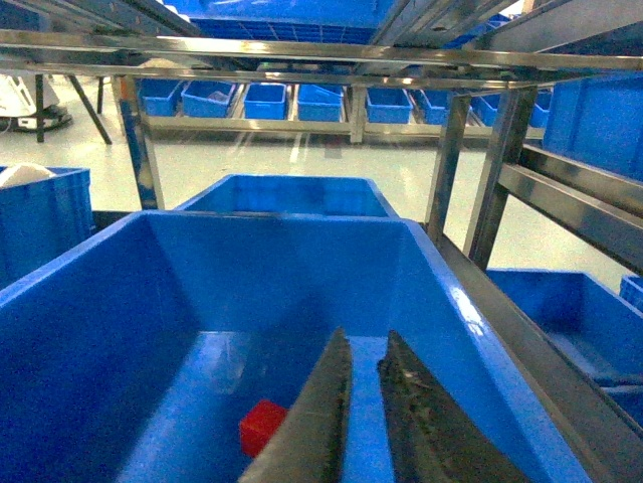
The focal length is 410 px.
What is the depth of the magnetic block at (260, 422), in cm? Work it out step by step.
Actual size ≈ 4.9 cm
Endpoints: (241, 449), (274, 404)
Size in pixels = √((274 - 241)² + (449 - 404)²) = 56 px
Distance = focal length · actual size / size in pixels = 410 · 4.9 / 56 = 35.9 cm
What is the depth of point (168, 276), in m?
0.526
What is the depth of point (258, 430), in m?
0.355
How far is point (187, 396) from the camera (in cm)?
44.2
